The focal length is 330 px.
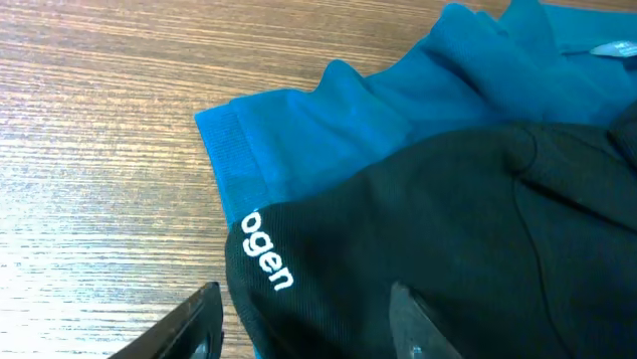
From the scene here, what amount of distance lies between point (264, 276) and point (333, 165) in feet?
0.217

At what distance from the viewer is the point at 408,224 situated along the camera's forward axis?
0.130 m

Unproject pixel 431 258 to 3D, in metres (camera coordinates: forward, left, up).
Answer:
(0.127, -0.044, -0.031)

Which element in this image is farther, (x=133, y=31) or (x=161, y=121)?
(x=133, y=31)

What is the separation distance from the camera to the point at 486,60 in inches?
6.16

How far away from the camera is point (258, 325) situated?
4.19 inches

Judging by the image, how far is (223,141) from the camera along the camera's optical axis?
14.8 cm

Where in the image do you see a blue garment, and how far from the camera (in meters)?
[398, 100], 0.164 meters

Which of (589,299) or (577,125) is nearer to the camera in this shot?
(589,299)

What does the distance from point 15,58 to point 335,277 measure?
7.71 inches

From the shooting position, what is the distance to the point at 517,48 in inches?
6.50

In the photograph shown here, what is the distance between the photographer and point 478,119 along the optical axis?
0.168m

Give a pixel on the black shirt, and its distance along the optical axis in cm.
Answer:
(448, 229), 13.2 cm

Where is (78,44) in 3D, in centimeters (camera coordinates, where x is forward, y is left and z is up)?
(17.4, 13.1, 7.3)

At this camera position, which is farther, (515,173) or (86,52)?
(86,52)

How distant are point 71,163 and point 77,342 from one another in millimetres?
76

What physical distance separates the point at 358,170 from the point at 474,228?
55mm

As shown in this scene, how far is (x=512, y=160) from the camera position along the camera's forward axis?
0.145m

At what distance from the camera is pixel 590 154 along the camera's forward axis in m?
0.150
